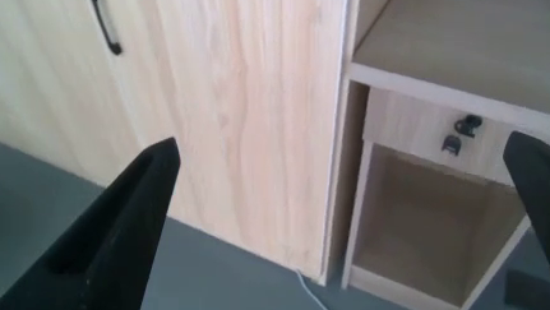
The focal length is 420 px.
Could you estimate how far pixel (x=504, y=273) is from the camera? 39.0 inches
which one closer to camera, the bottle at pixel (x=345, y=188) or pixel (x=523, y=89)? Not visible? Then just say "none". none
